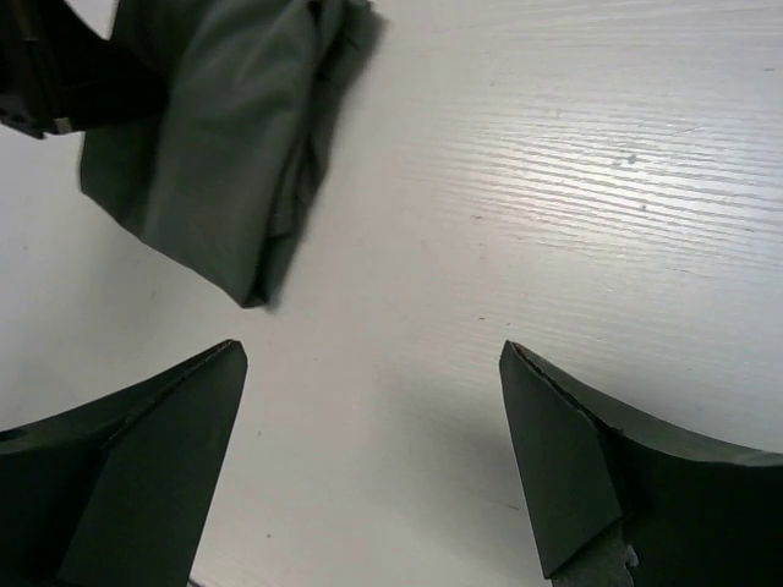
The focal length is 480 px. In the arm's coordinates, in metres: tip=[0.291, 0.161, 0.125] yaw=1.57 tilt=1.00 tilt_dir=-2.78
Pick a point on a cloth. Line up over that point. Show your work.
Cloth: pixel (213, 180)
Where the gripper would land: (484, 336)
Gap right in the image ≈ -0.173 m
Gap up in the image ≈ 0.097 m
Image right, in the arm's axes = (cos(yaw), sin(yaw)) = (cos(1.57), sin(1.57)) = (0.001, 1.000)
Image up, in the arm's axes = (-sin(yaw), cos(yaw)) = (-1.000, 0.001)
Move = gap right * image right + gap up * image up = -0.173 * (0.001, 1.000) + 0.097 * (-1.000, 0.001) = (-0.097, -0.173) m
New position = tip + move = (0.291, 0.161) + (-0.097, -0.173) = (0.194, -0.012) m
Distance to move = sqrt((-0.097)^2 + (-0.173)^2) = 0.198 m
Lined up before moving (within 0.02 m)? 0.198 >= 0.02, so no
